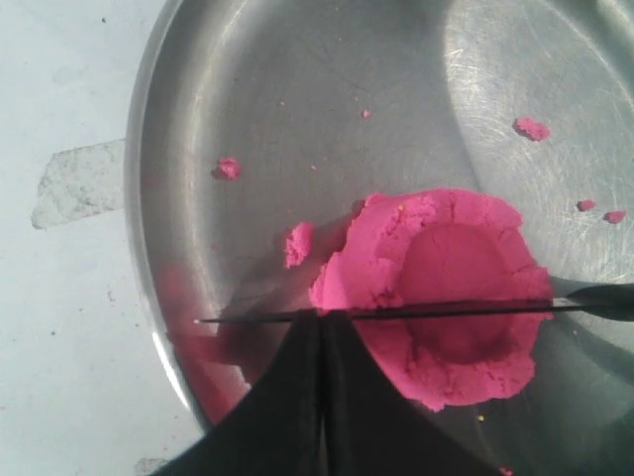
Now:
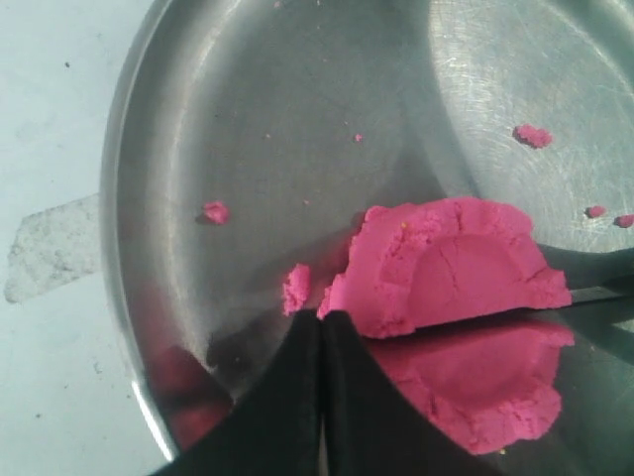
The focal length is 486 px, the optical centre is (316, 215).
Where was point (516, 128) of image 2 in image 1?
[516, 120]
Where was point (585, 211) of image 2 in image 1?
[577, 204]
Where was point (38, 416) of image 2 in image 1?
[53, 333]
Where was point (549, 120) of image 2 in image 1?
[548, 116]
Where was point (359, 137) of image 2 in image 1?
[366, 113]
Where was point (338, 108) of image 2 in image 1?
[349, 85]
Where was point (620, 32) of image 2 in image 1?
[621, 40]
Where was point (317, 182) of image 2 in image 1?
[325, 151]
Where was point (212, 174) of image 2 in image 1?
[228, 132]
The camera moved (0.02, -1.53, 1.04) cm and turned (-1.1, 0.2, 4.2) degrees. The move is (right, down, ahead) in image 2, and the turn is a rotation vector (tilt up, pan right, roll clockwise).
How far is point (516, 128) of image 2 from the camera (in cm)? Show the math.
In image 1: (516, 120)
Lens distortion: small
Without the rotation = (516, 120) rotated by (1.1, -0.2, -4.2) degrees = (507, 96)
Parallax in y = 96 − 128 = -32 px
Pixels from centre = 96 − 215 = -119 px
Depth = (focal length × move down − pixels from centre × move ahead) / parallax = (486 × (-1.53) − (-119) × 1.04) / (-32) = (-743.58 − (-123.76)) / (-32) = -619.82 / (-32) = 19.4 cm
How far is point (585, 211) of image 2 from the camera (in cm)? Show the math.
In image 1: (577, 204)
Lens distortion: small
Without the rotation = (577, 204) rotated by (1.1, -0.2, -4.2) degrees = (573, 176)
Parallax in y = 176 − 211 = -35 px
Pixels from centre = 176 − 215 = -39 px
Depth = (focal length × move down − pixels from centre × move ahead) / parallax = (486 × (-1.53) − (-39) × 1.04) / (-35) = (-743.58 − (-40.56)) / (-35) = -703.02 / (-35) = 20.1 cm
